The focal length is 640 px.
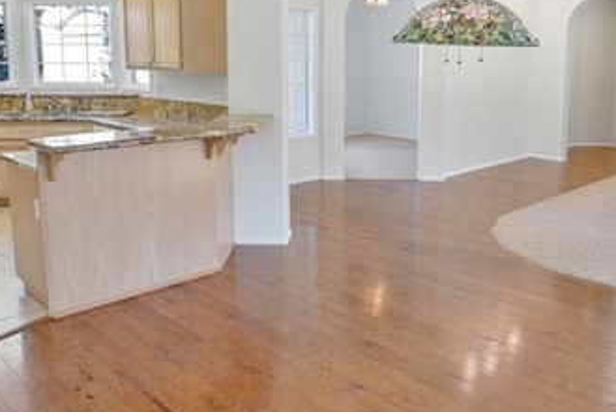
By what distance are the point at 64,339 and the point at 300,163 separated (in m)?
4.26

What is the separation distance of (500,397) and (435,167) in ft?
16.4

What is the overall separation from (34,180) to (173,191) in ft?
2.70

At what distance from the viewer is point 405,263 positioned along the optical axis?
482 centimetres

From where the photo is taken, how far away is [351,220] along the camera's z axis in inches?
236

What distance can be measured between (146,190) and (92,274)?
59cm

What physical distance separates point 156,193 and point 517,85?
20.4 feet

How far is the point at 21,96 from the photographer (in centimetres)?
699

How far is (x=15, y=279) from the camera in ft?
15.0

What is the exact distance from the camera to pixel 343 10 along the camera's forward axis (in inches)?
287

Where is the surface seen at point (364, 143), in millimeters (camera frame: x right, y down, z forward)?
(927, -1023, 10333)

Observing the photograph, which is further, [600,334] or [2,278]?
[2,278]

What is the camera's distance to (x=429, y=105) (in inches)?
298

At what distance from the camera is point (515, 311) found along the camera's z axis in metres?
3.92

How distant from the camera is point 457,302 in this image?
13.4 ft

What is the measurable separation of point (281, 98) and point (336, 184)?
8.81ft

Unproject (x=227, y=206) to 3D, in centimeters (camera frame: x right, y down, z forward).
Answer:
(-60, -1, 505)

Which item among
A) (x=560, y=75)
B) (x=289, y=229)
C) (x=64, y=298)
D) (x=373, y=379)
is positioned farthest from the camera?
(x=560, y=75)

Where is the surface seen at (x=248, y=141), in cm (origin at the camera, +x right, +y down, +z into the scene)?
(-45, -51, 503)

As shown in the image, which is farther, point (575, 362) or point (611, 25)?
point (611, 25)

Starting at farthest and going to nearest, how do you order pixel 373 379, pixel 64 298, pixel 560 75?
1. pixel 560 75
2. pixel 64 298
3. pixel 373 379

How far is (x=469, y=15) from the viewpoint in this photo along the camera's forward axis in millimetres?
2991

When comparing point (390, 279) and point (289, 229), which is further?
point (289, 229)
